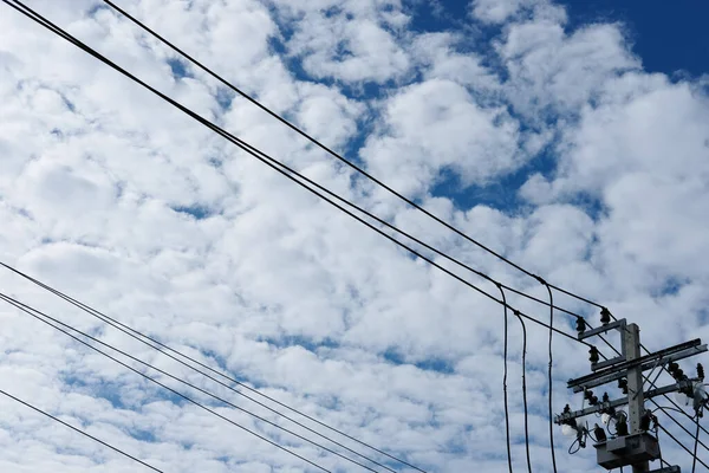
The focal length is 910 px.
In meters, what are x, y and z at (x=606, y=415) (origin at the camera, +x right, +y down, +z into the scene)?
(4.59, 3.26, 16.47)

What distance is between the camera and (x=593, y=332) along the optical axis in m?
17.0

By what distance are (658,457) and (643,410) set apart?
95 centimetres

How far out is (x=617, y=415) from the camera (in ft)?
53.4

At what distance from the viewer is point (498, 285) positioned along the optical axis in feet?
46.3

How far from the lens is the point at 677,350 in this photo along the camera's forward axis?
15.9 metres

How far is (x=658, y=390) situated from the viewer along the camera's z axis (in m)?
16.0

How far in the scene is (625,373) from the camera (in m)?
16.4

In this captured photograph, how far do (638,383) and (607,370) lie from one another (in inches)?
29.5

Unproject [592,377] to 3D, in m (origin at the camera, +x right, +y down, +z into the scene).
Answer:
(4.47, 2.65, 17.02)

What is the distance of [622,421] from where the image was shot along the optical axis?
52.8ft

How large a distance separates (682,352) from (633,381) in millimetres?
976

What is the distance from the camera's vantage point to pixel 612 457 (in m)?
15.5

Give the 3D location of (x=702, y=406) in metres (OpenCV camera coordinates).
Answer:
(6.13, 2.99, 15.95)

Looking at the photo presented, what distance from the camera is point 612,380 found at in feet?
54.6
